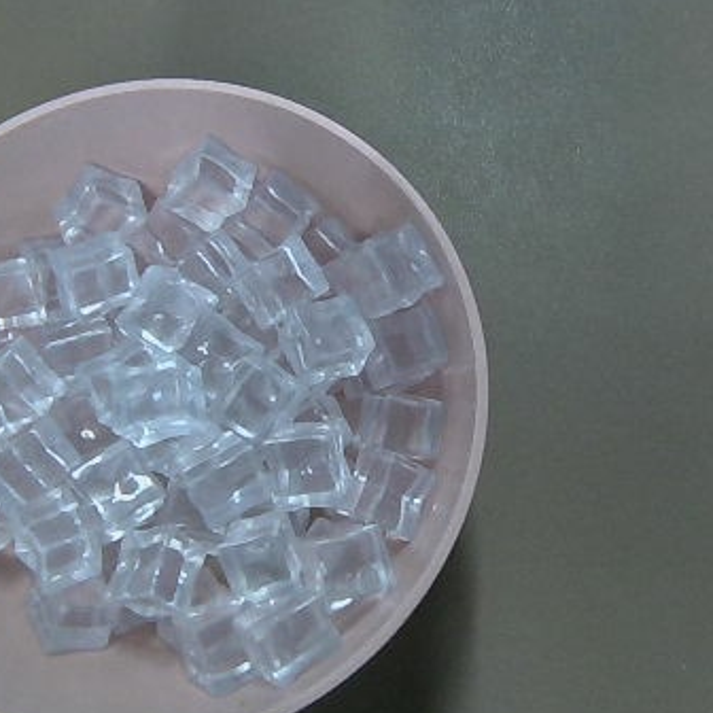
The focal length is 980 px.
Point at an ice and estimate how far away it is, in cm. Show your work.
Pixel: (105, 204)
Edge pixels: (55, 206), (141, 196)
Span in the image = sqrt((141 - 55)**2 + (206 - 196)**2) = 87 px
Physical span ~ 3.0 cm
Depth = focal length * physical span / span in the image = 980 * 3.0 / 87 = 33.8 cm
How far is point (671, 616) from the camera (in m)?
0.366
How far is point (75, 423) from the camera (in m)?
0.326
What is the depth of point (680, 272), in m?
0.395
